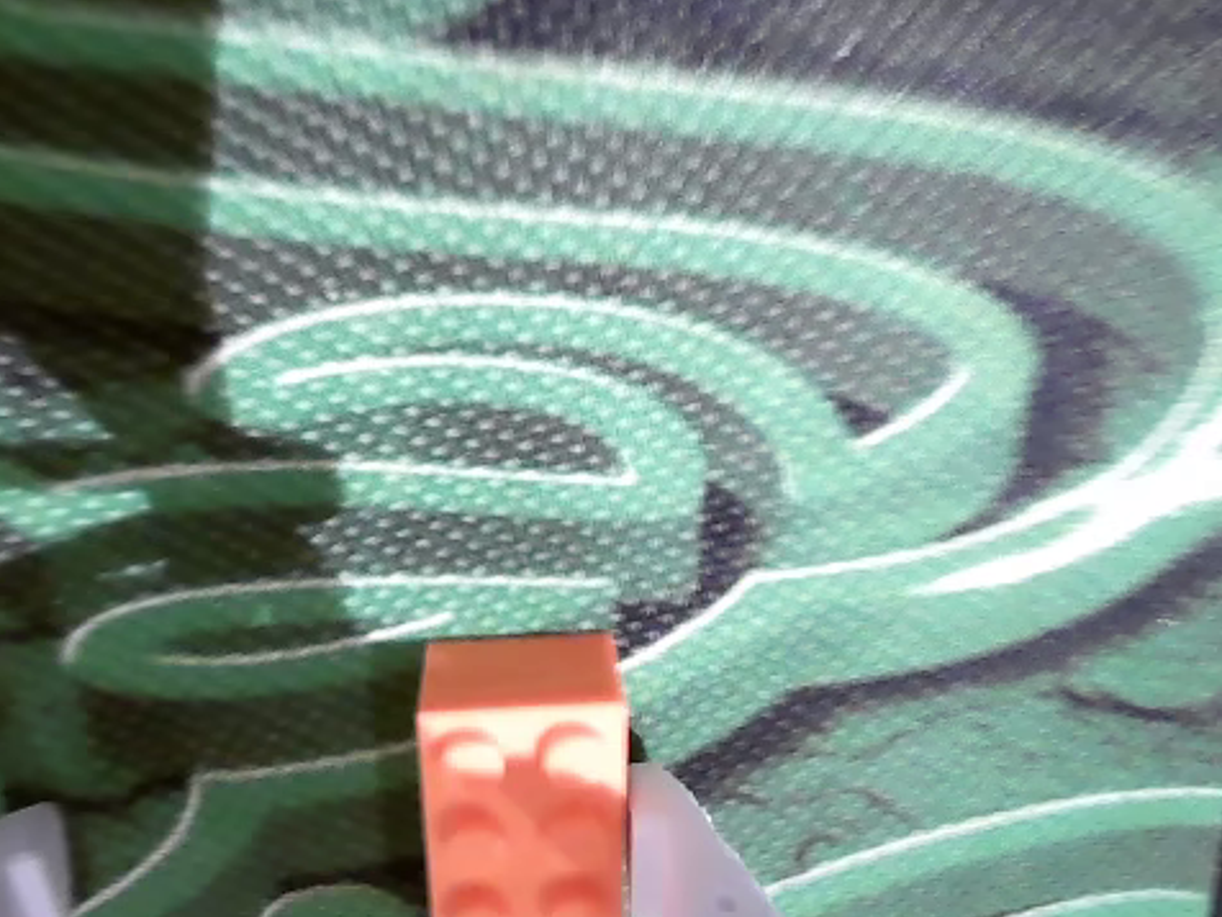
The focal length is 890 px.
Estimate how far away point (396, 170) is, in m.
0.065
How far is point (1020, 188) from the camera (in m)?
0.069
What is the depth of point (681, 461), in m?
0.074
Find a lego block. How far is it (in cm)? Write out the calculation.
Location: (519, 725)
Edges: (428, 833), (625, 822)
Size in the image = √((625 - 428)² + (833 - 822)²) = 197 px
True size ≈ 1.7 cm
Distance = focal length × true size / size in the image = 890 × 1.7 / 197 = 7.7 cm
